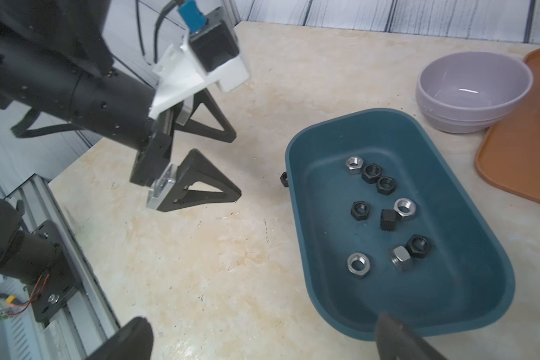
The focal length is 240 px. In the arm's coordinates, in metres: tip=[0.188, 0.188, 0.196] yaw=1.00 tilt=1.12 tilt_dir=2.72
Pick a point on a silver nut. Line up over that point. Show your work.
Silver nut: at (402, 260)
Spot straight below the gripper: (317, 352)
Gap right in the picture ≈ 0.098 m
Gap up in the picture ≈ 0.073 m
Picture right, in the arm's axes = (cos(yaw), sin(yaw)) = (cos(1.00), sin(1.00)) = (0.540, 0.841)
Picture up, in the arm's axes = (-sin(yaw), cos(yaw)) = (-0.841, 0.540)
Move = gap right * picture right + gap up * picture up = 0.098 * (0.540, 0.841) + 0.073 * (-0.841, 0.540) = (-0.008, 0.122) m
Target = tip + move = (0.188, 0.188) + (-0.008, 0.122) = (0.180, 0.310) m
Length of the move = sqrt((-0.008)^2 + 0.122^2) = 0.122 m
Lined up before the move (within 0.02 m)? 0.122 >= 0.02, so no
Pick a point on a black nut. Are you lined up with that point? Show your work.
Black nut: at (418, 245)
Spot straight below the gripper: (317, 352)
Gap right in the picture ≈ 0.123 m
Gap up in the picture ≈ 0.092 m
Picture right, in the arm's axes = (cos(yaw), sin(yaw)) = (cos(1.00), sin(1.00)) = (0.540, 0.841)
Picture up, in the arm's axes = (-sin(yaw), cos(yaw)) = (-0.841, 0.540)
Move = gap right * picture right + gap up * picture up = 0.123 * (0.540, 0.841) + 0.092 * (-0.841, 0.540) = (-0.011, 0.153) m
Target = tip + move = (0.188, 0.188) + (-0.011, 0.153) = (0.177, 0.341) m
Length of the move = sqrt((-0.011)^2 + 0.153^2) = 0.153 m
Lined up (within 0.02 m)? 0.153 >= 0.02, so no
